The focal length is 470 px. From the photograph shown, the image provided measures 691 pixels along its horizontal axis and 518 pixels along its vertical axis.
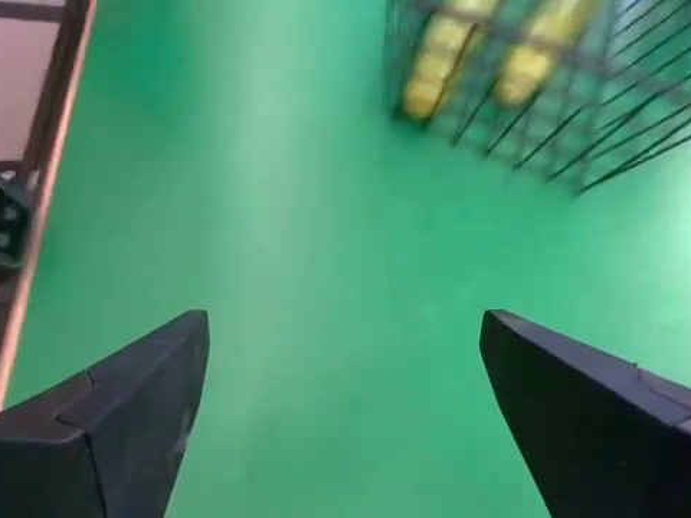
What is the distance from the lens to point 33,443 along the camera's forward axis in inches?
1.86

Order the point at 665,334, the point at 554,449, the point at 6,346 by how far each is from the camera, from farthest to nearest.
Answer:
the point at 665,334, the point at 6,346, the point at 554,449

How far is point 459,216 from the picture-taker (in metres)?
0.34

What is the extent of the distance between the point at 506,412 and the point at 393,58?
0.34 meters

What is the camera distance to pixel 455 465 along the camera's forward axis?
10.95 inches

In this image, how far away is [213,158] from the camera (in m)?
0.33

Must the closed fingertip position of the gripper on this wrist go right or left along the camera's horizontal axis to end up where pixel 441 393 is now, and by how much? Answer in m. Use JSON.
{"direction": "right", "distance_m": 0.055}

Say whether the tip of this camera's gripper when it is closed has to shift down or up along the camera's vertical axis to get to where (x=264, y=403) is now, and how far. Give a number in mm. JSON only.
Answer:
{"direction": "down", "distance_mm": 67}

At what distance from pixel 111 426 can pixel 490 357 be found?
0.08 meters

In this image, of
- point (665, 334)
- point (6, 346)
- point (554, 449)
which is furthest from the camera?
point (665, 334)

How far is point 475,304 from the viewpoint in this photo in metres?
0.32

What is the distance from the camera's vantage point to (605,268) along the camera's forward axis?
339 millimetres

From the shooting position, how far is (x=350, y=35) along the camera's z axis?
0.39 meters

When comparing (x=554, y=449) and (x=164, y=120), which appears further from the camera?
(x=164, y=120)

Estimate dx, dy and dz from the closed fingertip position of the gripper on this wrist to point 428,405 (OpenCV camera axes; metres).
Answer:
(0.046, 0.070, 0.179)

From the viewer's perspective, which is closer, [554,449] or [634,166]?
[554,449]

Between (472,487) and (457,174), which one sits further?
(457,174)

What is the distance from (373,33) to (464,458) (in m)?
0.33

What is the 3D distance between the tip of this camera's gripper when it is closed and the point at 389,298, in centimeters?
20.1

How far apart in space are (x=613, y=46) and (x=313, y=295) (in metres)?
0.35

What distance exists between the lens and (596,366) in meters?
0.08

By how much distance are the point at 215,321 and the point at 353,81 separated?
0.705 feet

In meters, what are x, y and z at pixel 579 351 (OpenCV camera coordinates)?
(0.041, 0.016, 0.086)

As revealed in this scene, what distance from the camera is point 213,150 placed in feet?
1.09

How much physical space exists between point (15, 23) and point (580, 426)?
0.46 m

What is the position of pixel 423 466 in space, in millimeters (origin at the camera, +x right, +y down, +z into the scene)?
(45, 121, 275)

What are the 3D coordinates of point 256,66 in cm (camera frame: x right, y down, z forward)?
(-7.0, -15.0, 36.4)
